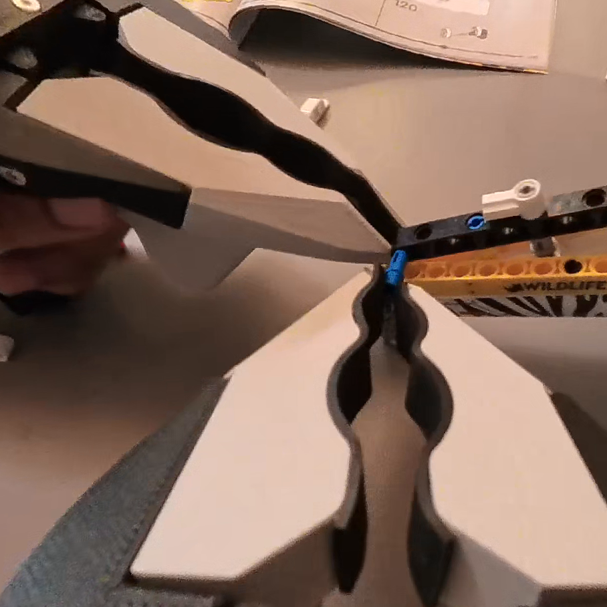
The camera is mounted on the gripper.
| real distance pixel column 123, row 136 to pixel column 196, row 517 (cm) | 10.2 |
| distance camera to pixel column 397, row 197 (cm) | 24.1 |
| distance camera to pixel column 317, row 422 (cm) | 8.7 |
| closest to lens, pixel column 328, row 93 or pixel column 196, row 517 | pixel column 196, row 517 |
| deeper of pixel column 588, row 14 and pixel column 123, row 136 | pixel column 588, row 14 |
| pixel column 66, row 349 camera range (cm) | 22.7 |
| d(pixel column 588, row 14, pixel column 397, row 197) (cm) | 17.8 |
